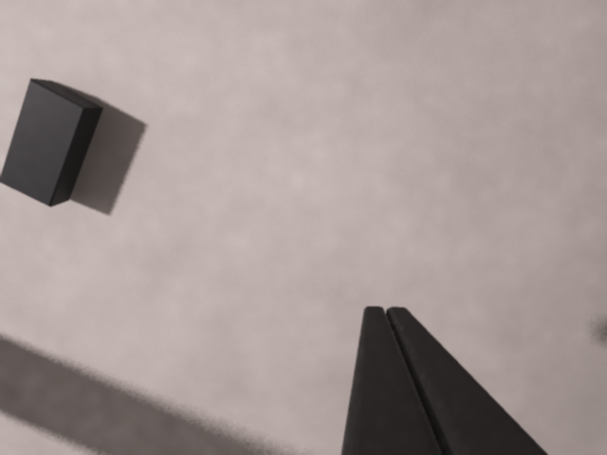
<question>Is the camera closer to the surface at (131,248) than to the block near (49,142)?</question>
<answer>No.</answer>
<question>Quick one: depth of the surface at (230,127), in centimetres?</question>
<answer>Approximately 19.5 cm.</answer>
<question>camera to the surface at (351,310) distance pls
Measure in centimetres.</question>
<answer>Approximately 22.4 cm.</answer>
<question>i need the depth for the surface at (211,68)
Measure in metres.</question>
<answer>Approximately 0.187 m.</answer>
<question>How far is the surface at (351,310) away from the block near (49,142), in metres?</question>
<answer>Approximately 0.179 m.</answer>
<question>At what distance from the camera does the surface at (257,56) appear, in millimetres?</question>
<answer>Approximately 185 mm.</answer>
